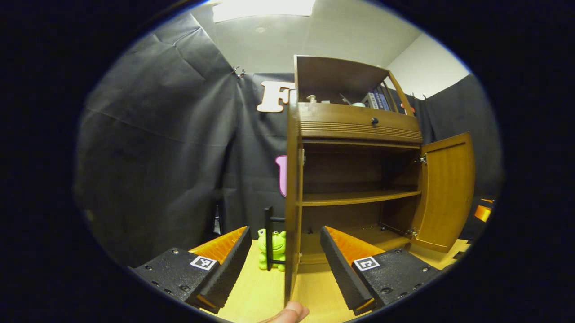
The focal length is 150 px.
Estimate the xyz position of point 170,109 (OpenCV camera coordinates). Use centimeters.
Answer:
(-41.2, -21.9, 35.1)

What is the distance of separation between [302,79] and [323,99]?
0.19 metres

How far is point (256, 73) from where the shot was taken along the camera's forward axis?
877 mm

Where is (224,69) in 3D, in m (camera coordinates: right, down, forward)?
(-0.390, -0.670, 0.652)

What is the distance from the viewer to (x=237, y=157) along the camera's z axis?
777mm

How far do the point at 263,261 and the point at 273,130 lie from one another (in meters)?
0.78

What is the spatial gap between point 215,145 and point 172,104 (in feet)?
0.97

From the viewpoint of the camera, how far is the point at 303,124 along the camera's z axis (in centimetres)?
42.9

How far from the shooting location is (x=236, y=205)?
2.347 feet

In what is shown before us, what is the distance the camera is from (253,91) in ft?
2.83

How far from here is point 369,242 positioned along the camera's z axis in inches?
20.61

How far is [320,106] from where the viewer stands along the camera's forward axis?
0.45 metres

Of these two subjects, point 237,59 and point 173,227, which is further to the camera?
point 237,59

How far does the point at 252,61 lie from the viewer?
939mm

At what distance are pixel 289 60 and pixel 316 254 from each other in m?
1.50

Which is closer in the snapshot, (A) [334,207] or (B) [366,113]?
(B) [366,113]

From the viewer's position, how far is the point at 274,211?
793 mm

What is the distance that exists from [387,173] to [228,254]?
2.915ft

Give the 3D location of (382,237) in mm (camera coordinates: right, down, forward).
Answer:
(503, 442, 537)

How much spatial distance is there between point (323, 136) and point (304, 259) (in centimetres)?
51.7

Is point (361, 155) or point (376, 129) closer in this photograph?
point (376, 129)

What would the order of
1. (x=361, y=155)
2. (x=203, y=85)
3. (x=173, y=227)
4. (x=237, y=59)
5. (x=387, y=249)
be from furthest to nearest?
(x=237, y=59) > (x=361, y=155) > (x=203, y=85) > (x=387, y=249) > (x=173, y=227)

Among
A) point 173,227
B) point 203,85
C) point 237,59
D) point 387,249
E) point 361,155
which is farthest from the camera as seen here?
point 237,59
